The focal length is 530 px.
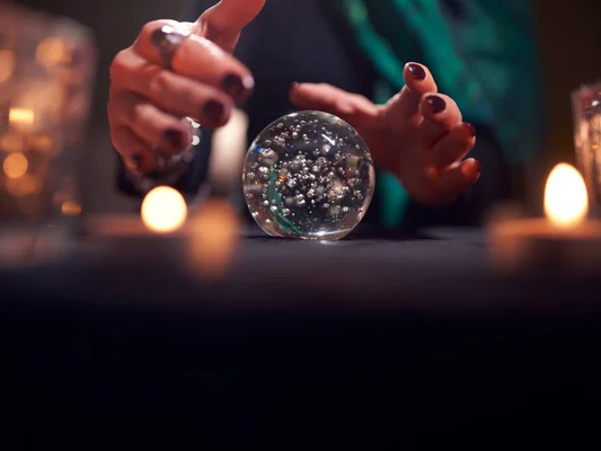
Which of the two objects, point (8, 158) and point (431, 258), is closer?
point (431, 258)

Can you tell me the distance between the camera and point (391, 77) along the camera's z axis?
94cm

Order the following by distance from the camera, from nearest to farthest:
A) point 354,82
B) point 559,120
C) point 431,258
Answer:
point 431,258, point 354,82, point 559,120

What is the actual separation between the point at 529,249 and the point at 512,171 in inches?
31.6

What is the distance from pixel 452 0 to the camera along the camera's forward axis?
3.19 ft

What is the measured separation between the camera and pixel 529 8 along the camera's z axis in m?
1.19

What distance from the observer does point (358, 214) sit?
0.46m

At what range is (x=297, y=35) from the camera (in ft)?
3.45

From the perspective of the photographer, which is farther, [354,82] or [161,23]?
[354,82]

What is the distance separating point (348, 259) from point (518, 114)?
0.92 m

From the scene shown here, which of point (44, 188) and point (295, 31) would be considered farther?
point (295, 31)

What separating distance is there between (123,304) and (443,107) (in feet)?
1.26

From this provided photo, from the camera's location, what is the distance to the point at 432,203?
0.70 metres

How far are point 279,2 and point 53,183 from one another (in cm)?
73

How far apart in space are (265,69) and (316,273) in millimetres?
871

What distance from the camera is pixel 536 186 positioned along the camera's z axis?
1.42 meters

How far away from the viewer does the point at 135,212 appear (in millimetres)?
1406

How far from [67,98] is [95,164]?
105cm

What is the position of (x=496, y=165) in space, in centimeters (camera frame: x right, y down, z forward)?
(37, -12, 103)

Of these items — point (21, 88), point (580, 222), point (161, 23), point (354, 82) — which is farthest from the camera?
point (354, 82)

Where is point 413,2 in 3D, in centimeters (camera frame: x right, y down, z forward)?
(20, -39, 93)

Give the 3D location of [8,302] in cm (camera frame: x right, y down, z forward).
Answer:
(-12, 3, 21)

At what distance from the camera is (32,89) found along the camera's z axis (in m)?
0.41
